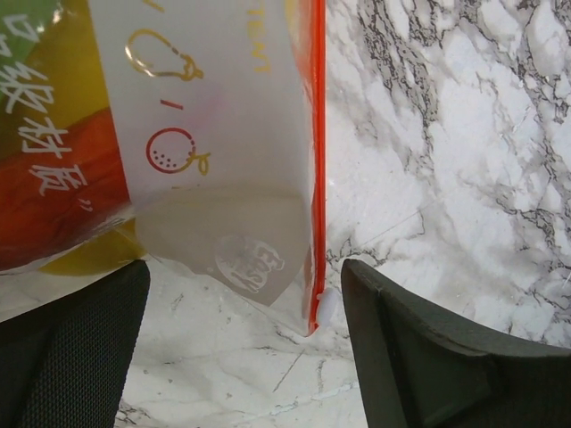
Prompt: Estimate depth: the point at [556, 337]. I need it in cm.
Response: That's 30.3 cm.

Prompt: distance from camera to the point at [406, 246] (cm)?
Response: Close to 22.4 cm.

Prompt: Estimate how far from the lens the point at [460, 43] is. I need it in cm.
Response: Close to 19.3 cm.

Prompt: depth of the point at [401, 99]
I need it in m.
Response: Its depth is about 0.192 m.

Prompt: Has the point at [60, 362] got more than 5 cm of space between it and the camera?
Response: yes

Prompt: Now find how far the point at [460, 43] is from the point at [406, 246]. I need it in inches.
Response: I get 4.2 in.

